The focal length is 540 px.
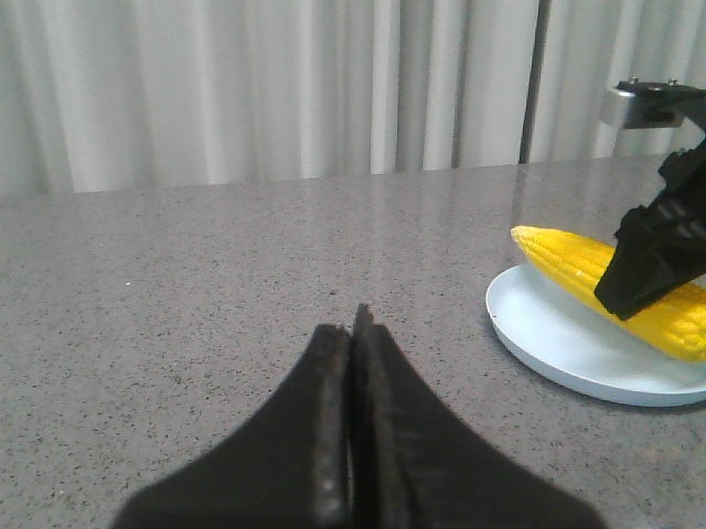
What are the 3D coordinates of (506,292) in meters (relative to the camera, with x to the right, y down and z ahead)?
(0.132, 0.045, 0.467)

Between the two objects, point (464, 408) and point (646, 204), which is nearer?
point (464, 408)

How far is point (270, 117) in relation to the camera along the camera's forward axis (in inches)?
30.21

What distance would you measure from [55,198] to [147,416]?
48.0 cm

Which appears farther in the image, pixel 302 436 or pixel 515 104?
pixel 515 104

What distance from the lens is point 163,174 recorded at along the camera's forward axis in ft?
2.522

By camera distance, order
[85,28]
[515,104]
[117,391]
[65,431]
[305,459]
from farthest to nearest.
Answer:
[515,104], [85,28], [117,391], [65,431], [305,459]

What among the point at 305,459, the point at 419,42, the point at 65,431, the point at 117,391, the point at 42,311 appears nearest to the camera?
the point at 305,459

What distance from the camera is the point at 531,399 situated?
14.20 inches

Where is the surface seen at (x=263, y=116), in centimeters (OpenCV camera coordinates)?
(-12.9, -17.5, 76.6)

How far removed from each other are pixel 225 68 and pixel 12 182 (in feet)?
1.049

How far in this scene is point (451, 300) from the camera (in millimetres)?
475

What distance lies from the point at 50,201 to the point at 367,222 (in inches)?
16.36

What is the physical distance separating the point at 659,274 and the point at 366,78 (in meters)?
0.527

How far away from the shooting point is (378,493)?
0.074 m

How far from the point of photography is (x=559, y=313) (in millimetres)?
450

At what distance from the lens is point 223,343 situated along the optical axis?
0.418 m

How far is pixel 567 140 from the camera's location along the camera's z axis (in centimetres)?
89.0

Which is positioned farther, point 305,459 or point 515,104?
point 515,104

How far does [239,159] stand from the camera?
774 millimetres

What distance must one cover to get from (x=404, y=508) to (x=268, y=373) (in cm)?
33.4

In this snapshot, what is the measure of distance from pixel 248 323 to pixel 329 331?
0.340 metres

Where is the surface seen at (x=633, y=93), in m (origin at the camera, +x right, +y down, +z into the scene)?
(0.176, -0.093, 0.344)
